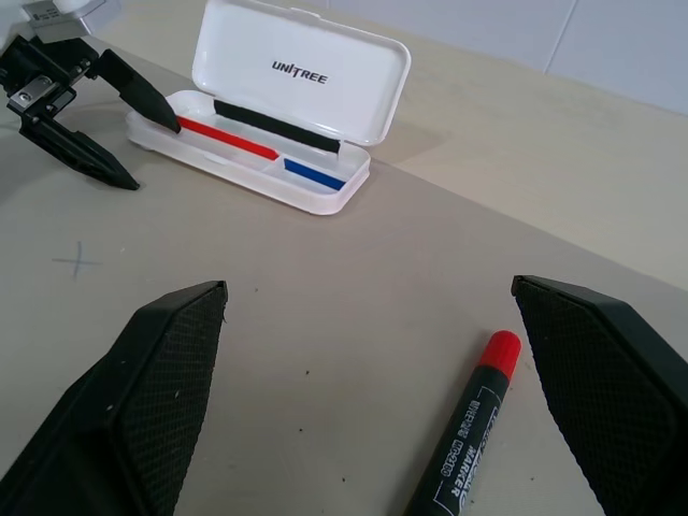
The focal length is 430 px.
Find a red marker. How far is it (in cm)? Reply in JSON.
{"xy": [464, 431], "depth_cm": 18.9}
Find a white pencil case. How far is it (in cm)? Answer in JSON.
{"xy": [291, 108], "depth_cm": 38.3}
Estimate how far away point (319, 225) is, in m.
0.32
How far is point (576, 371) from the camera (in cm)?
7.7
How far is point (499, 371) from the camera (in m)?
0.21
